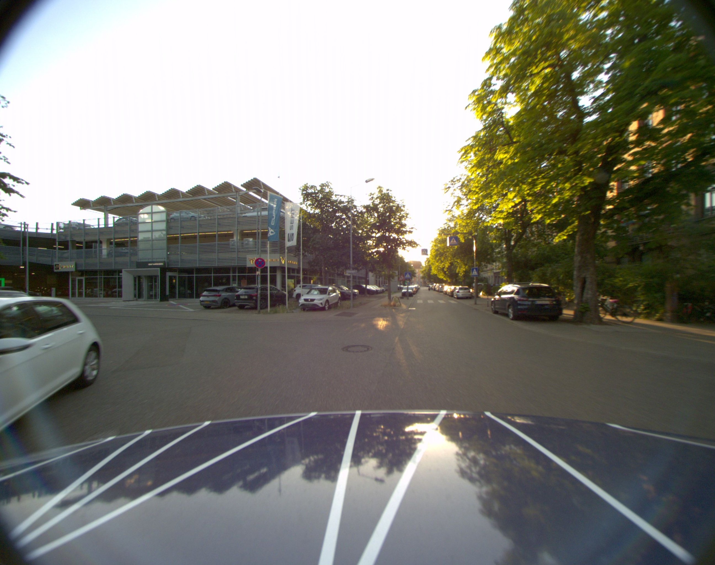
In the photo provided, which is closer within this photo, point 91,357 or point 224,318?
point 91,357

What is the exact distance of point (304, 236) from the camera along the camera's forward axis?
2036cm

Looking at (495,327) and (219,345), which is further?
(495,327)

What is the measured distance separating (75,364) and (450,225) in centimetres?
3932

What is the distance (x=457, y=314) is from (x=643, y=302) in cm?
746

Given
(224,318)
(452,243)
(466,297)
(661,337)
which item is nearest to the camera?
(661,337)

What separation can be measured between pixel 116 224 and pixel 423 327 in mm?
32459

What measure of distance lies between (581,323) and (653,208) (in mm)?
4861

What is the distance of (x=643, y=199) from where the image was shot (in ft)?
28.4

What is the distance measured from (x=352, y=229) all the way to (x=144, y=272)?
20.3 meters

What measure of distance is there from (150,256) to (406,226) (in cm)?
2456

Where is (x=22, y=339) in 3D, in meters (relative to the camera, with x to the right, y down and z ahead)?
(-3.91, 0.63, 2.92)

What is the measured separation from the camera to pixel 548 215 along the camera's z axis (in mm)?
10945

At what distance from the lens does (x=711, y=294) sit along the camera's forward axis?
9.41 metres

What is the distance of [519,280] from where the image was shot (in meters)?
22.6

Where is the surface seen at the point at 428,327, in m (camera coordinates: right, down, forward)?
(2.69, 1.65, 9.72)

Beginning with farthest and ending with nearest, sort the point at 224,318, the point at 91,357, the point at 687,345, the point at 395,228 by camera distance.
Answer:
the point at 395,228 → the point at 224,318 → the point at 687,345 → the point at 91,357

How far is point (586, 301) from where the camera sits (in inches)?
393

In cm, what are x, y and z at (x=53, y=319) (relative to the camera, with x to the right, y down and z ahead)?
(-431, 48, 355)

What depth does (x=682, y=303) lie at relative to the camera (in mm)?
9655

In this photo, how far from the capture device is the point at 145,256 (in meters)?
24.4

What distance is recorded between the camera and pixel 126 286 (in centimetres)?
2395

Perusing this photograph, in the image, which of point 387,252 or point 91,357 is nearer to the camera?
point 91,357
